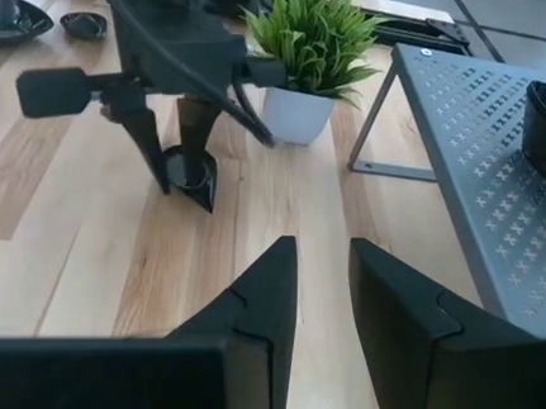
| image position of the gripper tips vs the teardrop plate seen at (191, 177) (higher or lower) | lower |
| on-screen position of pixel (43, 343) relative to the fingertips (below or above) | below |
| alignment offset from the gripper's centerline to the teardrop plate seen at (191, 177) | 0.087 m left, 0.061 m down |
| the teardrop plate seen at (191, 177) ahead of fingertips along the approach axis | 0.229 m |
